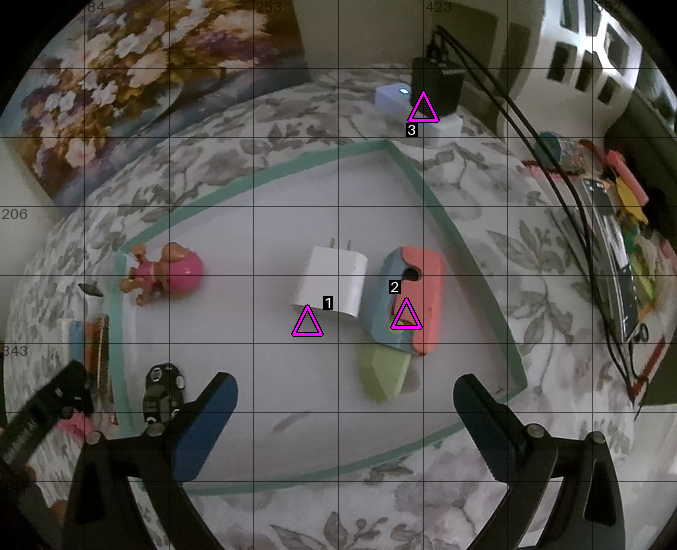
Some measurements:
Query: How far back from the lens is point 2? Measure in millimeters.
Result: 154 millimetres.
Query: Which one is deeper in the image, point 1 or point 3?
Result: Point 3.
